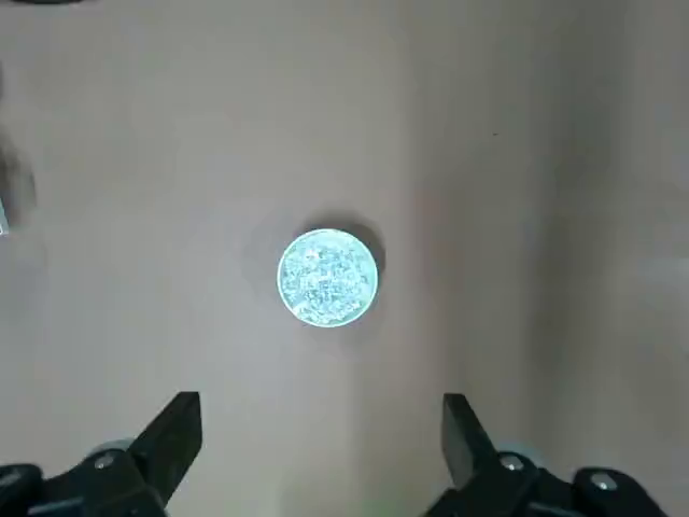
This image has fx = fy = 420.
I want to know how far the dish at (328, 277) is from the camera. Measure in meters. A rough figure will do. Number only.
0.58
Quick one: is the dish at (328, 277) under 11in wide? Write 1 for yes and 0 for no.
1
